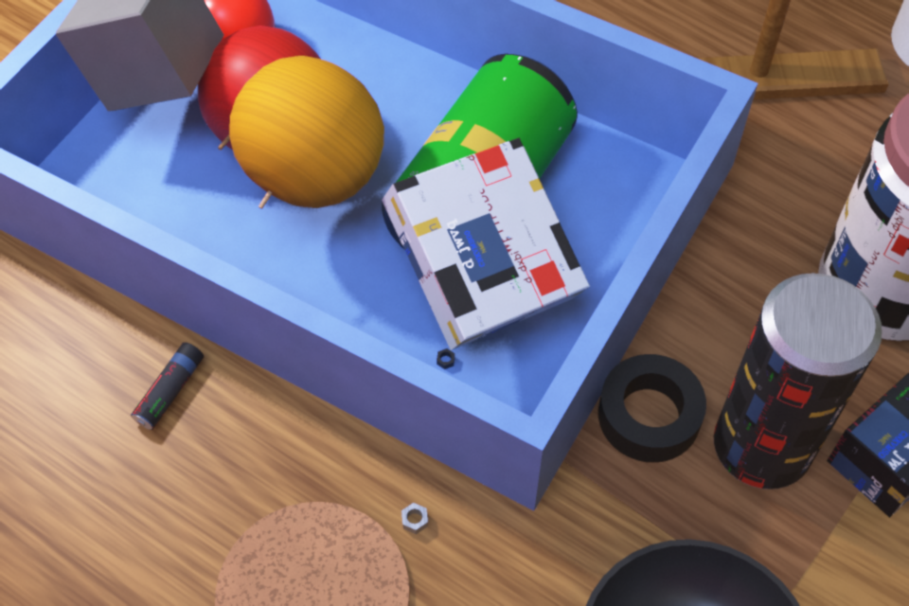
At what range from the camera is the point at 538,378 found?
694 mm

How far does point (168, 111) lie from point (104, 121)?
4.0 cm

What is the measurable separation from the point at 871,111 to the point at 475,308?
1.062 ft

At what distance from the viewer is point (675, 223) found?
2.168ft

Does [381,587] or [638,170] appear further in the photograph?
[638,170]

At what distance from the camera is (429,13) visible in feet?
2.599

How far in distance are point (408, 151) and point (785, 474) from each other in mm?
298

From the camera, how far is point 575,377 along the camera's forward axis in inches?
24.14

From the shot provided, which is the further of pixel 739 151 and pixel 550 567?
pixel 739 151

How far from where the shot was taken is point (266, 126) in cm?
64.3

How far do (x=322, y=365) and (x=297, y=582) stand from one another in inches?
4.35

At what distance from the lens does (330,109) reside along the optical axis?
0.644 metres

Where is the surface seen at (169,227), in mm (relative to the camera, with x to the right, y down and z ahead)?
(-169, -45, 747)

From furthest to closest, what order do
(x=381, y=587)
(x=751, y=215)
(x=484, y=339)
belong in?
(x=751, y=215), (x=484, y=339), (x=381, y=587)

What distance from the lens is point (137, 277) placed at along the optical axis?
27.31 inches

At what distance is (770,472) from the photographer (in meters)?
0.641

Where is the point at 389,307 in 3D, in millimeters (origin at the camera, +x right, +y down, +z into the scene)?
(-37, 2, 718)
